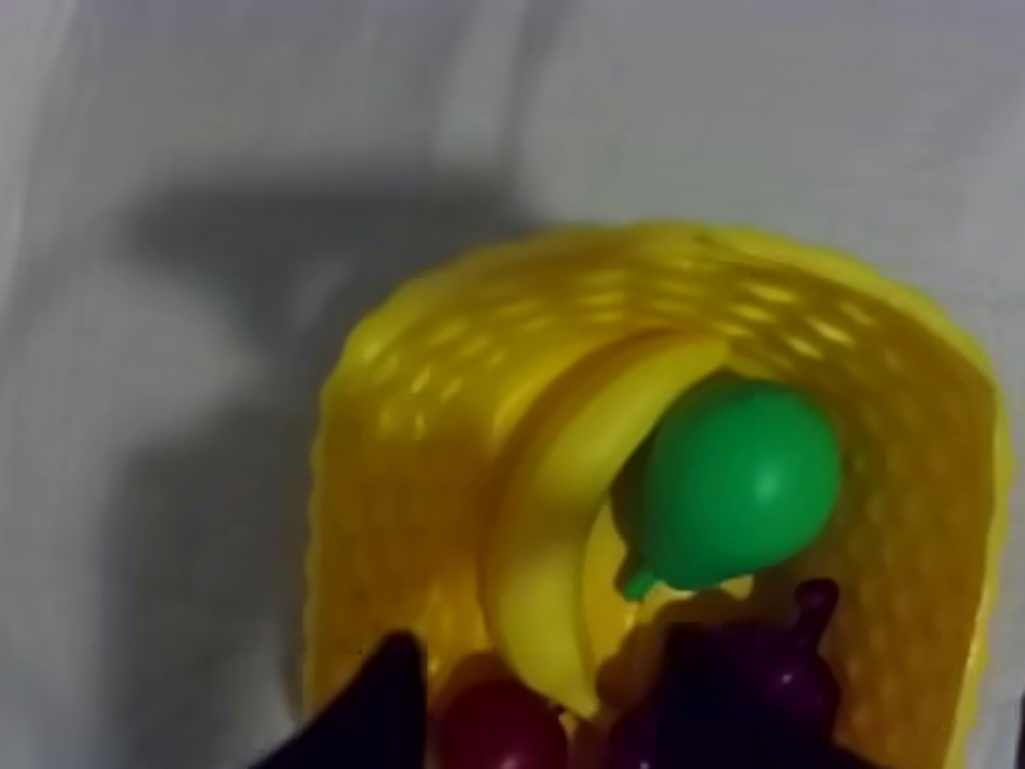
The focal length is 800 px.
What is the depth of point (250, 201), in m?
0.310
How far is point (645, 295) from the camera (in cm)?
23.4
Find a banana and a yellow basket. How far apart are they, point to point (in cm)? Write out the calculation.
Banana: pixel (608, 399), depth ≈ 26.4 cm
Yellow basket: pixel (494, 322), depth ≈ 22.7 cm
Offset in the image plane ≈ 4.3 cm
Depth offset = 26.4 - 22.7 = 3.7 cm
Total distance = sqrt(offset in the image plane^2 + depth offset^2) = sqrt(4.3^2 + 3.7^2) = 5.7 cm
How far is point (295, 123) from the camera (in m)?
0.308
